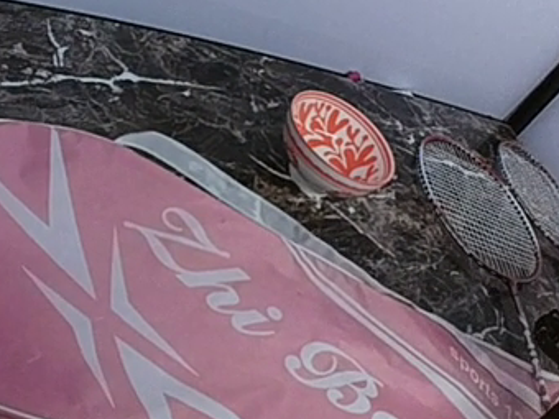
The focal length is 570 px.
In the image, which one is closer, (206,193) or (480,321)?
(206,193)

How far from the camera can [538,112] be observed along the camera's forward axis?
102.0 centimetres

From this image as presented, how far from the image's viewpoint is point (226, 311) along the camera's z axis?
38.3 cm

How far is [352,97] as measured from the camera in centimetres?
69.8

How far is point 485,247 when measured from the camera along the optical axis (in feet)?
2.114

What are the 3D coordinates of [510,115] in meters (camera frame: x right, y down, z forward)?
(0.457, -0.175, 1.040)

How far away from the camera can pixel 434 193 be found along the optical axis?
653 mm

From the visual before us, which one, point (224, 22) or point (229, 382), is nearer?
point (229, 382)

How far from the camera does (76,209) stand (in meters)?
0.354

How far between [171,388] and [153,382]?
1.2 cm

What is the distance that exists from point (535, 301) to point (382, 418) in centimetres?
34.6

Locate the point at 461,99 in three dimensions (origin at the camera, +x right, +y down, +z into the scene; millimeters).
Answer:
(316, -183, 929)

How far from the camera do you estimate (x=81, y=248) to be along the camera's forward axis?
344 millimetres

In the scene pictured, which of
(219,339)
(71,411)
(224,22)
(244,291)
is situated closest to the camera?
(71,411)

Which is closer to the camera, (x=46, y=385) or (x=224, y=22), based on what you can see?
(x=46, y=385)

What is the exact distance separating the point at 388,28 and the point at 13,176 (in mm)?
559

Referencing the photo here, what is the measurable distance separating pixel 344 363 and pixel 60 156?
251 mm

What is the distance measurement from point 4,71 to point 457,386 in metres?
0.461

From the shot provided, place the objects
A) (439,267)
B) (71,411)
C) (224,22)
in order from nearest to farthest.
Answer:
(71,411), (439,267), (224,22)

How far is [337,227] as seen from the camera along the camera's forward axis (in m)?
0.518

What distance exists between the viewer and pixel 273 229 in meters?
0.438

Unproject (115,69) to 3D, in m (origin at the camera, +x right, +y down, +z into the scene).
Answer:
(-0.148, -0.127, 0.489)

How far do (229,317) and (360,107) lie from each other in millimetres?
397
